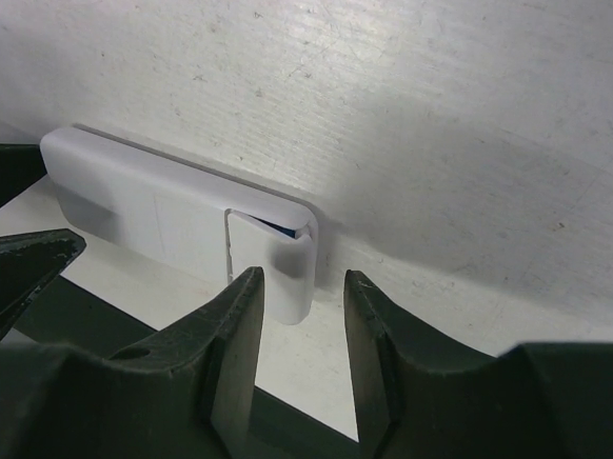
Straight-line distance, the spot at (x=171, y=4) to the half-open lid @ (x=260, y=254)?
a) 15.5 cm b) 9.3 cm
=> b
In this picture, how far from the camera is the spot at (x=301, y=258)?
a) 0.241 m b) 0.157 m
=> b
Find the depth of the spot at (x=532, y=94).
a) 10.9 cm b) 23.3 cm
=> a
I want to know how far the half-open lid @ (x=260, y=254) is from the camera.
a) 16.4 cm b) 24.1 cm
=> a
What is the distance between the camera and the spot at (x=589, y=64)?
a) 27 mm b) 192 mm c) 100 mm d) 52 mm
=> c
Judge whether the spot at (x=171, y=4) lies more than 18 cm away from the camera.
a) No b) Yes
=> a
